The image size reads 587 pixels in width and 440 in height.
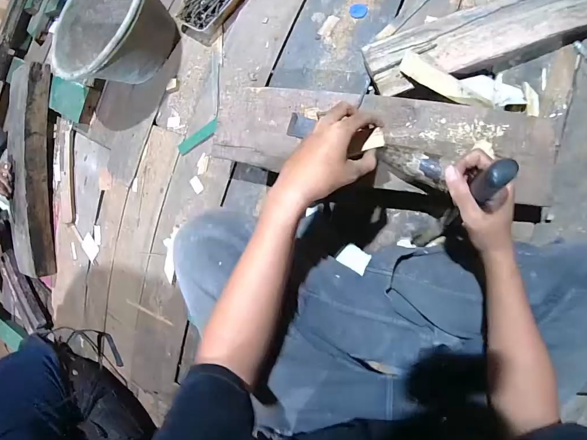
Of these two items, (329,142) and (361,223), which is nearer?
(329,142)

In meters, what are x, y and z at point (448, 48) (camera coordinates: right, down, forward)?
(0.258, -0.290, 0.503)

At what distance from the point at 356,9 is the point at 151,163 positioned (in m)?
0.553

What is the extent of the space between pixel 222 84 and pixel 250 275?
482 millimetres

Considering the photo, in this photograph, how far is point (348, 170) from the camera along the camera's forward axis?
380 millimetres

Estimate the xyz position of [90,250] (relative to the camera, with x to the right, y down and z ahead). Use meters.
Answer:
(-0.551, 0.097, 0.839)

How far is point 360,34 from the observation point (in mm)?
595

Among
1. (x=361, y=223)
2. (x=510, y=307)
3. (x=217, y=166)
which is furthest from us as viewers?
(x=217, y=166)

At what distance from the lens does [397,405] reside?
39.6 centimetres

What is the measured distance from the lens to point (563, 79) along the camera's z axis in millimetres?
489

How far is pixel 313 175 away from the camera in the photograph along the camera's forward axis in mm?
364

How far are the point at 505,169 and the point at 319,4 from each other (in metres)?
0.558

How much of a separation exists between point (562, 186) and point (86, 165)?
111.5 centimetres

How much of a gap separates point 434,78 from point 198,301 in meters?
0.483

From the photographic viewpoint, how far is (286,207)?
1.198 ft

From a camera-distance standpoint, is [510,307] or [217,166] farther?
[217,166]

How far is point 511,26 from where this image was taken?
46.5 centimetres

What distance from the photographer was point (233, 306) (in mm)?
356

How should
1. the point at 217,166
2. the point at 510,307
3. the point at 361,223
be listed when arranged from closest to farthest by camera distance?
1. the point at 510,307
2. the point at 361,223
3. the point at 217,166

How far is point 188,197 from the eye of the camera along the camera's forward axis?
0.723 meters

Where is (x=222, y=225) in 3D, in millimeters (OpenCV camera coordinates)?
(-88, 8, 433)

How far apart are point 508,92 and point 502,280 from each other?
387 mm
